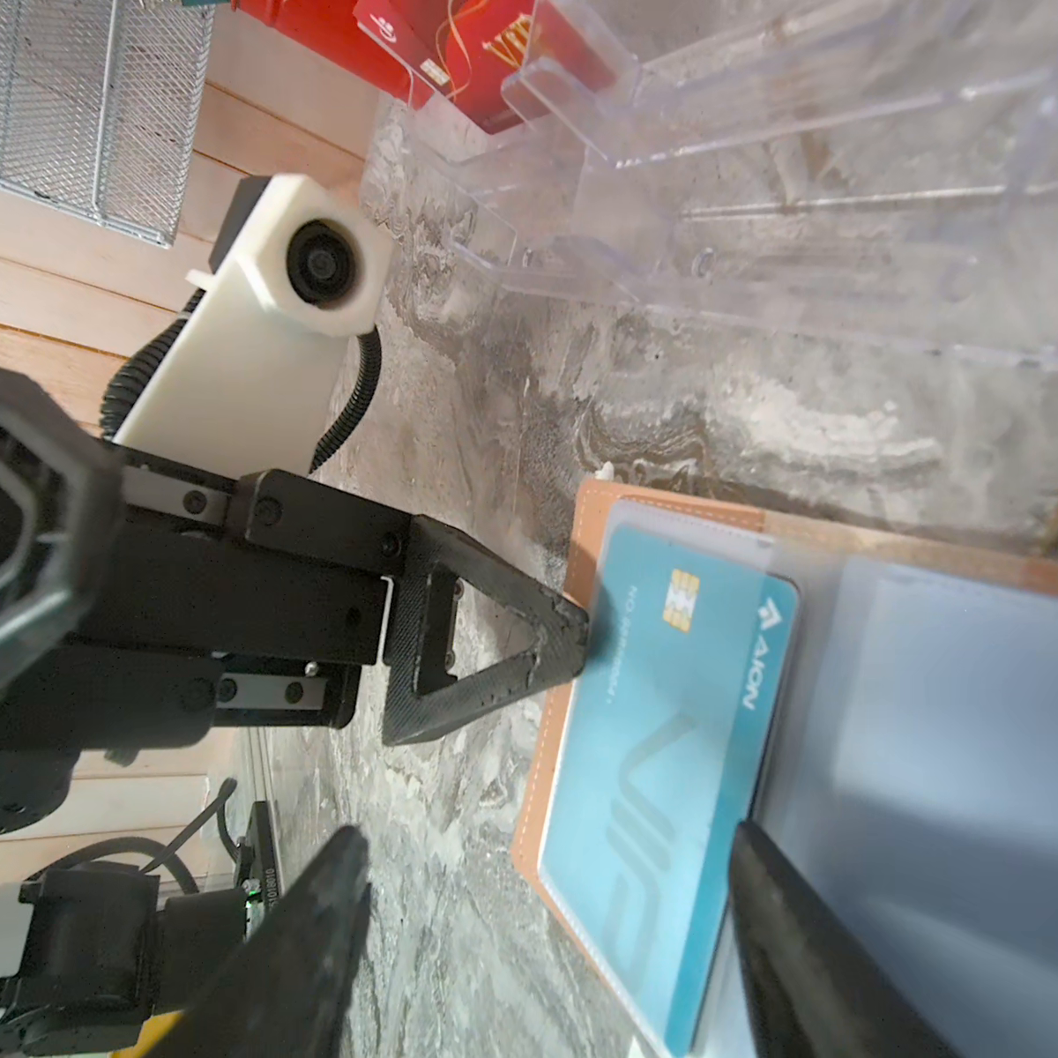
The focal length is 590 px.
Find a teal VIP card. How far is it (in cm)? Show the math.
Pixel: (669, 718)
Opposite edges: (610, 975), (706, 554)
Apparent span = √((706 − 610)² + (975 − 554)²) = 432 px
Physical span ≈ 9.3 cm
Depth = focal length × physical span / apparent span = 590 × 9.3 / 432 = 12.7 cm
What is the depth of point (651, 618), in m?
0.134
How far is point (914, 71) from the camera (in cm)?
10.8
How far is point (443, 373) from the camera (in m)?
0.292
